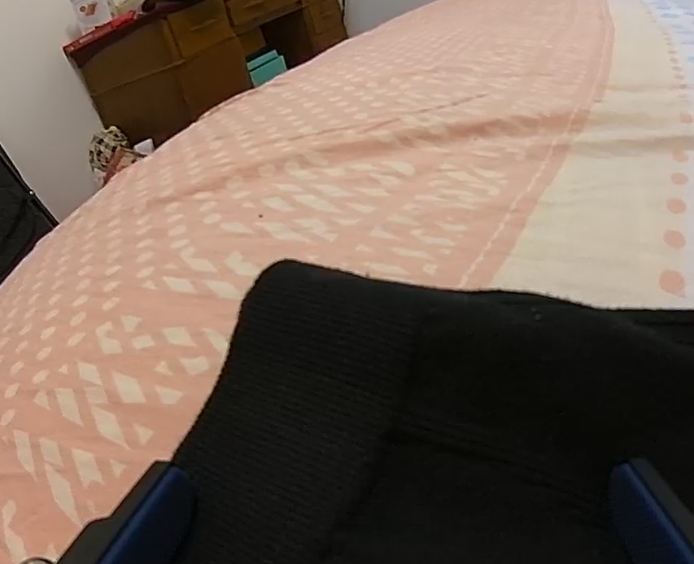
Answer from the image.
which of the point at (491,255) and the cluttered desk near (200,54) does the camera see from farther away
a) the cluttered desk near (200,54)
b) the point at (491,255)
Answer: a)
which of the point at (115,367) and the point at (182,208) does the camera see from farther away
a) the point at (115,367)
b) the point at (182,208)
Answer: b)
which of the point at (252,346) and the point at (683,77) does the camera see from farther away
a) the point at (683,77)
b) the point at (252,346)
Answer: a)
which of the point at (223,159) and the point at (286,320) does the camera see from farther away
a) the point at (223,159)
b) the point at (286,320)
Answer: a)
